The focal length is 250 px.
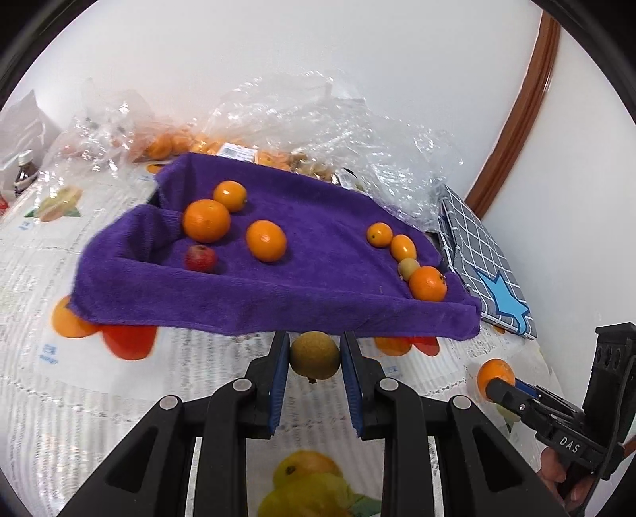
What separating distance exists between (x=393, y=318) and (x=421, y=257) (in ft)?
0.489

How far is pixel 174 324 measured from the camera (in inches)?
5.28

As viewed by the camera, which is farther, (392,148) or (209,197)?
(392,148)

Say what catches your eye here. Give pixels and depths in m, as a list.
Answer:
- small brown-green round fruit (315, 355): 0.108 m
- small red fruit (201, 259): 0.156 m
- mandarin (428, 283): 0.227 m

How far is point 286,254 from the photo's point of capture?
225mm

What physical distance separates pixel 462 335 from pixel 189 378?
0.871 ft

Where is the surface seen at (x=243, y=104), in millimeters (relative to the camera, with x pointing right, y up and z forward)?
(-114, 279, 316)

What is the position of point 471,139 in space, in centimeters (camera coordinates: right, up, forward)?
(42.2, 36.8, 48.0)

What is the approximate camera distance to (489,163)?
52.1 cm

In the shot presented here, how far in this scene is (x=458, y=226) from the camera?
1.307 feet

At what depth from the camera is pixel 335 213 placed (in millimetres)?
326

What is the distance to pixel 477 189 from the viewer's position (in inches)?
22.56

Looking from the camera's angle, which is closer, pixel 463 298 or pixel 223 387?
pixel 223 387

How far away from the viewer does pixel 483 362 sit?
0.735 ft

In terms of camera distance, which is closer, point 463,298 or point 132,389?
point 132,389

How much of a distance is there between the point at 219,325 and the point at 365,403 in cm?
10.6

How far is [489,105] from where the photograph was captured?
0.404 meters

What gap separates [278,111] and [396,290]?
337mm
